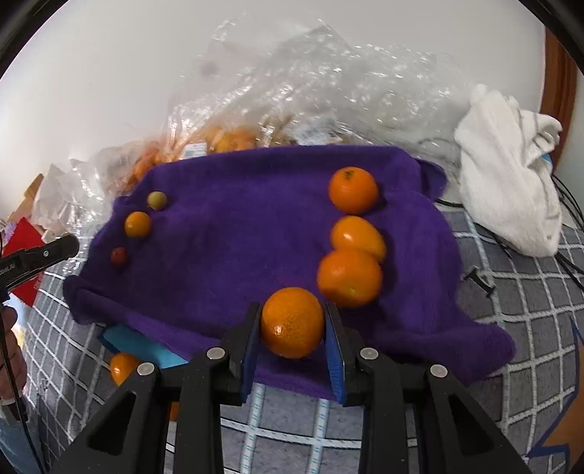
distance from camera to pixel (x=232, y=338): 86 mm
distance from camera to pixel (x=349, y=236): 155 mm
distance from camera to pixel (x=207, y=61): 259 mm
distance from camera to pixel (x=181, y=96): 295 mm
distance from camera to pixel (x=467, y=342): 84 mm
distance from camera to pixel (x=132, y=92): 320 mm
